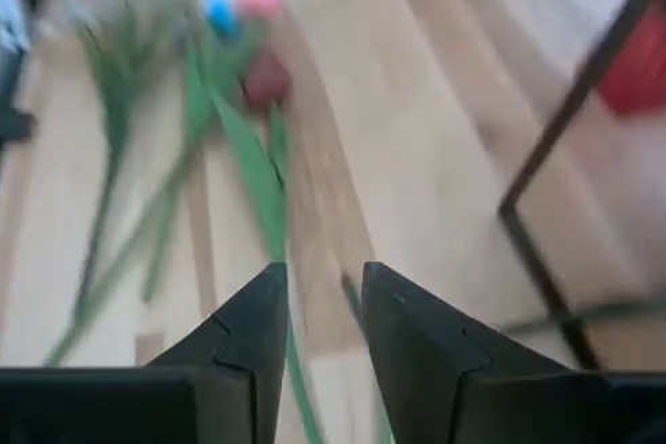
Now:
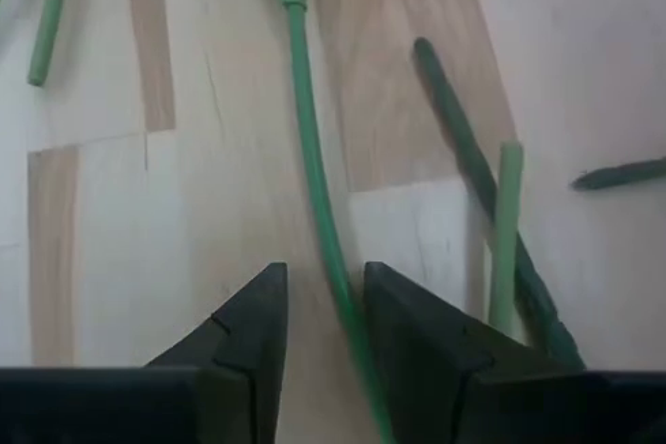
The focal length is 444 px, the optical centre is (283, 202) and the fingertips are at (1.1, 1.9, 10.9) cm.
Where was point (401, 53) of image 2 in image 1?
[335, 284]
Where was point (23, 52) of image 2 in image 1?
[137, 281]
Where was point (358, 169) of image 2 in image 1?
[314, 343]
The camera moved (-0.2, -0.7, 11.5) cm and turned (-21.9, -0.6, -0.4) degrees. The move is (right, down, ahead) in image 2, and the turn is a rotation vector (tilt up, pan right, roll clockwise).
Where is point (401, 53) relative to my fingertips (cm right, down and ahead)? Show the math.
Match in image 1: (335, 284)
Lens distortion: small
With the camera's turn undone = (335, 284) rotated by (21.9, 0.6, 0.4) degrees = (340, 113)
Parallax in x = 340 - 401 = -61 px
Pixels from centre = 340 - 283 = 57 px
Depth = (focal length · move right - pixels from centre · move ahead) / parallax = (444 · (-0.2) - 57 · 11.5) / (-61) = (-88.8 - 655.5) / (-61) = -744.3 / (-61) = 12.2 cm
Right of the camera = (x - centre x) · depth / focal length = (401 - 283) · 12.2 / 444 = 3.2 cm
Down from the camera = (y - centre y) · depth / focal length = (53 - 202) · 12.2 / 444 = -4.1 cm
From the fingertips = (right, down, depth) - fingertips = (3.2, -4.1, 12.2) - (1.1, 1.9, 10.9) = (2.1, -6.0, 1.3) cm
Would closing now pinch that exact spot? no
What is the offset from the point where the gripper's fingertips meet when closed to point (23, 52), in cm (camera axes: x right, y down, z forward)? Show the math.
Match in image 1: (137, 281)
Lens distortion: small
With the camera's turn undone = (137, 281) rotated by (21.9, 0.6, 0.4) degrees = (141, 108)
Parallax in x = 141 - 23 = 118 px
Pixels from centre = 141 - 283 = -142 px
Depth = (focal length · move right - pixels from centre · move ahead) / parallax = (444 · (-0.2) - (-142) · 11.5) / 118 = (-88.8 - (-1633)) / 118 = 1544.2 / 118 = 13.1 cm
Right of the camera = (x - centre x) · depth / focal length = (23 - 283) · 13.1 / 444 = -7.7 cm
Down from the camera = (y - centre y) · depth / focal length = (52 - 202) · 13.1 / 444 = -4.4 cm
From the fingertips = (right, down, depth) - fingertips = (-7.7, -4.4, 13.1) - (1.1, 1.9, 10.9) = (-8.8, -6.3, 2.2) cm
Would closing now pinch that exact spot? no
